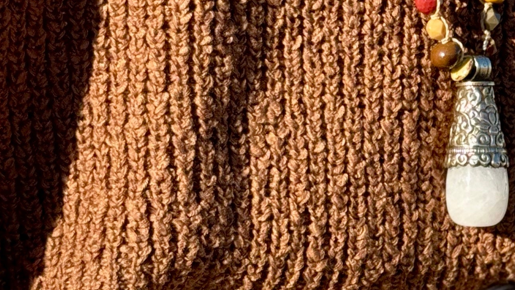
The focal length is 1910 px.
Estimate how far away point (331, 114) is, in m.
0.608
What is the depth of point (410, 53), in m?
0.624
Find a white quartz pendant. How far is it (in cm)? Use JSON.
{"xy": [476, 154], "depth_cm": 61.4}
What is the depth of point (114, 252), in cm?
58.0
